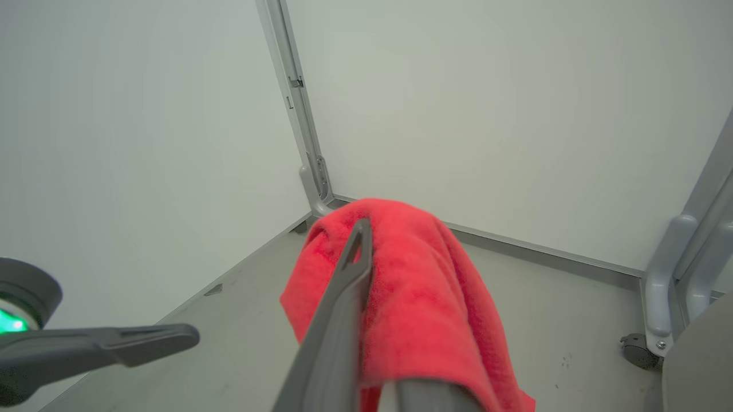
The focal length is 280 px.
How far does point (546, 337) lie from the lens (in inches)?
23.26

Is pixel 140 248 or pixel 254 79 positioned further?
pixel 254 79

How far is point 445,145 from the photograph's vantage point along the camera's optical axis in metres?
0.733

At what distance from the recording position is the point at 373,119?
820 mm

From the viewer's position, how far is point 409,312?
6.9cm

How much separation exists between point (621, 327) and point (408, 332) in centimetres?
78.2

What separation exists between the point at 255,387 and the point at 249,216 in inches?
17.10

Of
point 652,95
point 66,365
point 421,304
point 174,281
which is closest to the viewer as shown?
point 421,304

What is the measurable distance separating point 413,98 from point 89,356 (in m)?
0.734

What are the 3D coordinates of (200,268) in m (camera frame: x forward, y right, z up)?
(0.737, -0.436, -0.169)

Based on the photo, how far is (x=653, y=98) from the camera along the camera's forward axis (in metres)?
0.464

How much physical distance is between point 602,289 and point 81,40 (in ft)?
3.923

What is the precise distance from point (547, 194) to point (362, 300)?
2.335ft

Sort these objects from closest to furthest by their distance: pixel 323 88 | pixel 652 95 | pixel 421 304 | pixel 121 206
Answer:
pixel 421 304 < pixel 652 95 < pixel 121 206 < pixel 323 88

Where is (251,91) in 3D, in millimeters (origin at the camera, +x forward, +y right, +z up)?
(737, -300, 299)

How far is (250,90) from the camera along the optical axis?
2.406ft

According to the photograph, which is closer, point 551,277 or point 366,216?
point 366,216

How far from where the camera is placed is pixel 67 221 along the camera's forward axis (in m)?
0.502

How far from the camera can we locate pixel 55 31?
433 millimetres

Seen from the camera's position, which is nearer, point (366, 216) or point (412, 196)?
point (366, 216)

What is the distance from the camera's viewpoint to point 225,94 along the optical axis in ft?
2.252

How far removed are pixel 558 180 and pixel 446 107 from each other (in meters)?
0.302

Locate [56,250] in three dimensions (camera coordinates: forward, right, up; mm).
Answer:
(498, -574, -86)
